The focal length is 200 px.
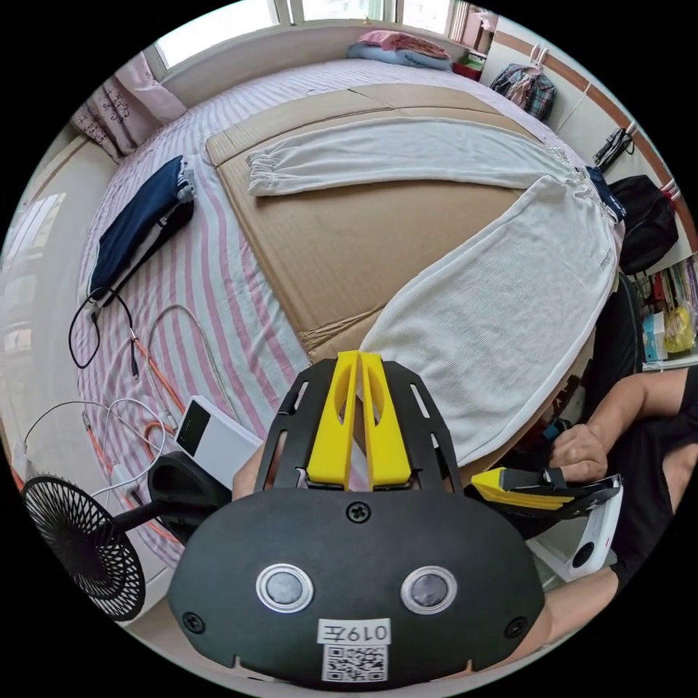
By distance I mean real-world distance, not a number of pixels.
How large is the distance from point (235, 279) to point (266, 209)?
0.512 feet

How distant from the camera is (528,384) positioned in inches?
11.10

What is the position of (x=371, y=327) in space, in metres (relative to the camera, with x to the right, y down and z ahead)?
(0.030, -0.041, 0.296)

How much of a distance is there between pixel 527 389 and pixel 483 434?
0.411 feet

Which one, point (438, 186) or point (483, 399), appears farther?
point (438, 186)

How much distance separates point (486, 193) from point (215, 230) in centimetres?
62.8

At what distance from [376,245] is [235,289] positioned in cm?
25.8

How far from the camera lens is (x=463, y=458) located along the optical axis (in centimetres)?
26.0

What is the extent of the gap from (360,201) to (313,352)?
0.973 ft

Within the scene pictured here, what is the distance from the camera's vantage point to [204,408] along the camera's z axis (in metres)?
0.28

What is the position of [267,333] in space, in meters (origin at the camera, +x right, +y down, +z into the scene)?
(-0.135, -0.036, 0.315)

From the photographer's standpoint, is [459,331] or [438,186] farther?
[438,186]

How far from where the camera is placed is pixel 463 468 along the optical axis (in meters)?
0.27

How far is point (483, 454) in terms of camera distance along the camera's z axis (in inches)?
10.07

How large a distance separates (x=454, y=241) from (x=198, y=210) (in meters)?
0.60

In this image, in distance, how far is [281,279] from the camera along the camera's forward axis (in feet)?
1.01

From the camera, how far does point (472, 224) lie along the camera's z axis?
12.46 inches

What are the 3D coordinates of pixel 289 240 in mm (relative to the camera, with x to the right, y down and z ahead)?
(-108, -201, 316)

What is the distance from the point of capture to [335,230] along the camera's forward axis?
0.32 meters

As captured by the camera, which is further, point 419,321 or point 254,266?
point 254,266

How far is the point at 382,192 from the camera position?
32.5 centimetres
